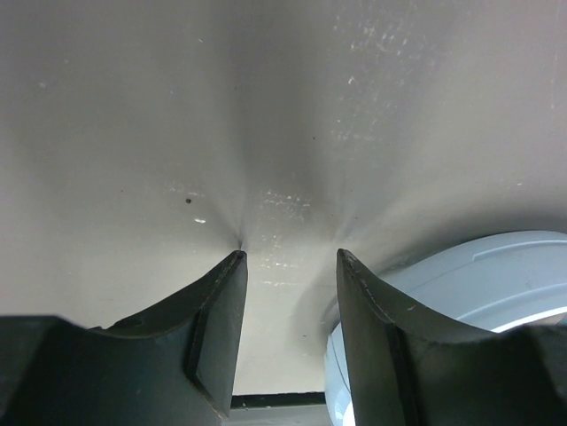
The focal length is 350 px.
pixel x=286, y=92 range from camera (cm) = 10.1
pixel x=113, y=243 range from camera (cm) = 14.0
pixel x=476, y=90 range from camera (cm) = 10.9
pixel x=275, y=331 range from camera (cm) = 22.0
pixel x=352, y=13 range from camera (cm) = 8.7
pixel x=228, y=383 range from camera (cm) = 10.9
